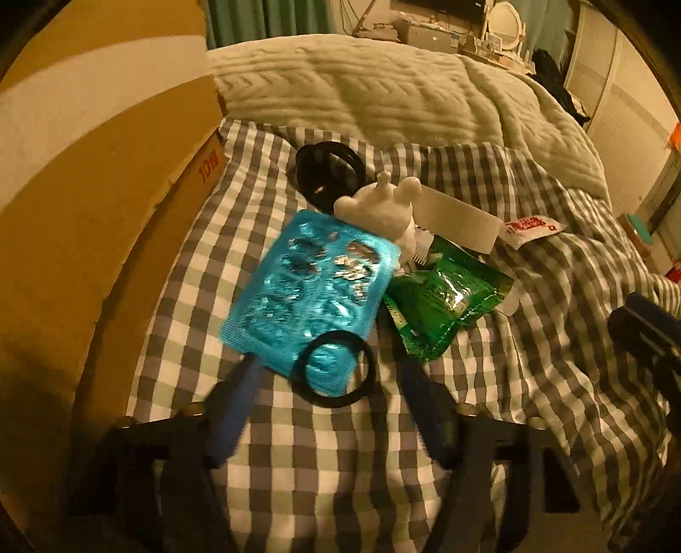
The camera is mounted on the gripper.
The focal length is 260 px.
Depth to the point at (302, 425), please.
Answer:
10.2 cm
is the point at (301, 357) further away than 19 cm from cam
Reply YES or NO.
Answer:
NO
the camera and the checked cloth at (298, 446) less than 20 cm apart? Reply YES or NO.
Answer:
YES
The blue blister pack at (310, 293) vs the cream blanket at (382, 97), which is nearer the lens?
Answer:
the blue blister pack
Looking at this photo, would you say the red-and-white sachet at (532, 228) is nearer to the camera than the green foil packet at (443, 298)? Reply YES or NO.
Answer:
NO
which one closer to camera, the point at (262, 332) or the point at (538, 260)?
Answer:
the point at (262, 332)
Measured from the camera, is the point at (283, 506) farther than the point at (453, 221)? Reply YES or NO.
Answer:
NO
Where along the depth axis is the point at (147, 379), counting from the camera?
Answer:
8.6 cm
